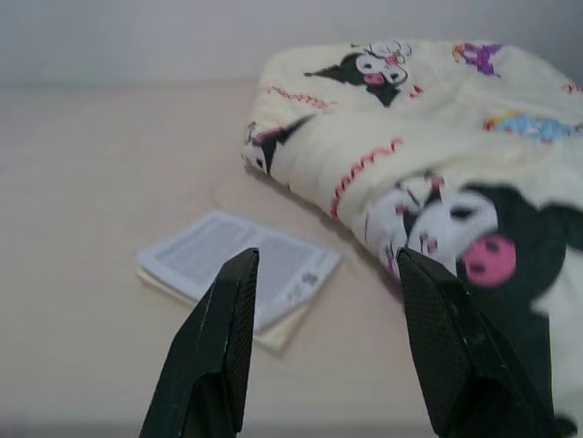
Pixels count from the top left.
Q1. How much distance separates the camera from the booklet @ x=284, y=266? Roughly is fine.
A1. about 40cm

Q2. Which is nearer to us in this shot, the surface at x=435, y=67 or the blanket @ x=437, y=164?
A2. the blanket @ x=437, y=164

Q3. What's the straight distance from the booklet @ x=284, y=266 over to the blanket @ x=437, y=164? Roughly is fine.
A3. about 19cm

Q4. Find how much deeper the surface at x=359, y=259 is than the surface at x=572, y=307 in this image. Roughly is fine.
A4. about 17cm

